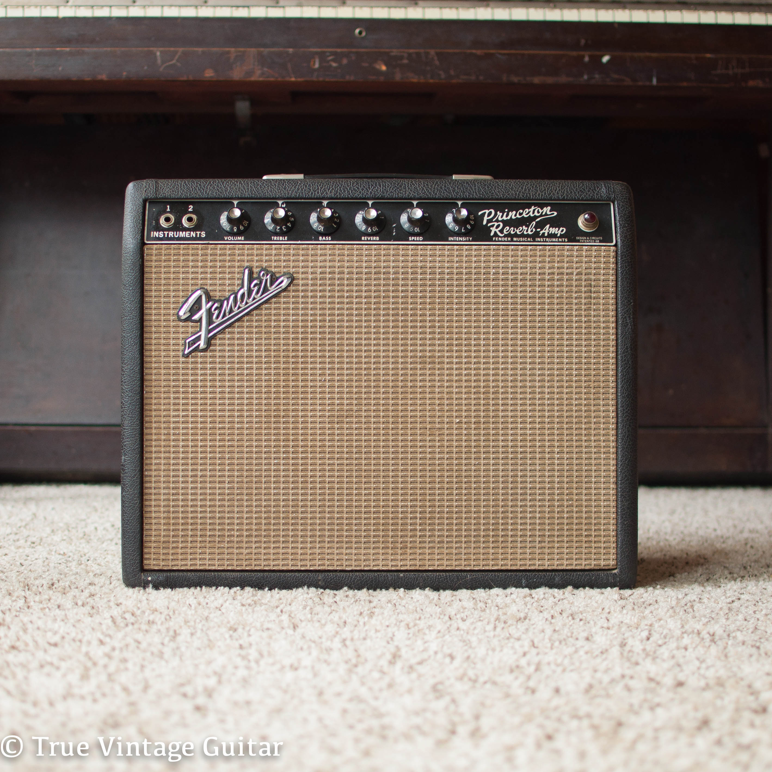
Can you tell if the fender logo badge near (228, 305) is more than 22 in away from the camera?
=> yep
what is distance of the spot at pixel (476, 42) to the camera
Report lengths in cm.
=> 96.9 cm, roughly.
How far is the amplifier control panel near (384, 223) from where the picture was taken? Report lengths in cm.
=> 72.5 cm or so.
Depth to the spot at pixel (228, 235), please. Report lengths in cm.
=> I'd estimate 71.8 cm.
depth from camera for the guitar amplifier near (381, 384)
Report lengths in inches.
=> Depth: 28.3 in.
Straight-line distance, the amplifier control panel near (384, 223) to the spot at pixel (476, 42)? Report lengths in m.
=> Around 0.400 m.
